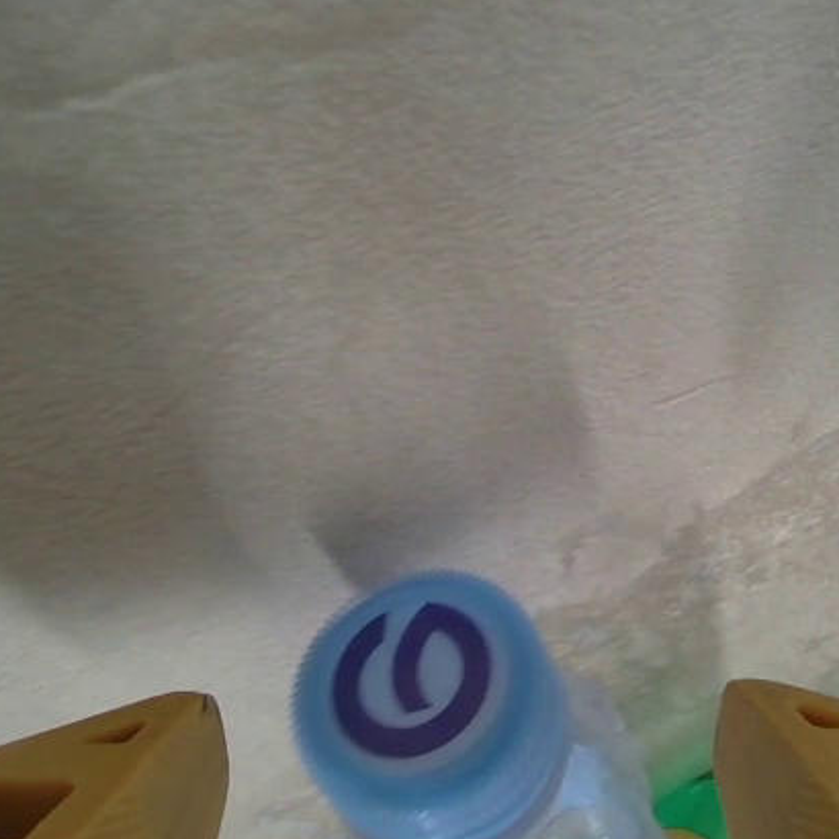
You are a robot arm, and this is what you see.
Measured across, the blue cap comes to 0.030 m.
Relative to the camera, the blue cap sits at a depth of 0.090 m.
